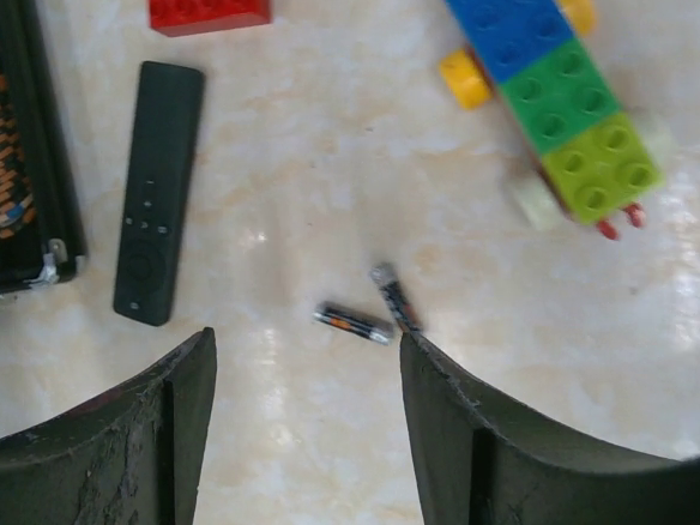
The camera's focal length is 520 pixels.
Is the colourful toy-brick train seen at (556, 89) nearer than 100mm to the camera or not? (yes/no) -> no
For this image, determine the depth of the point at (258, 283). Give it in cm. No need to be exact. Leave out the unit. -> 30
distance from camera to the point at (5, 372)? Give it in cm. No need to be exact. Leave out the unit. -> 36
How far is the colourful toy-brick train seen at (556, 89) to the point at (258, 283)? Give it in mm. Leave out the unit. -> 180
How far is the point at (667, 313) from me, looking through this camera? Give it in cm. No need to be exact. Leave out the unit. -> 24
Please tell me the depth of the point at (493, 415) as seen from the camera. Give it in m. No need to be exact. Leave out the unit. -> 0.09
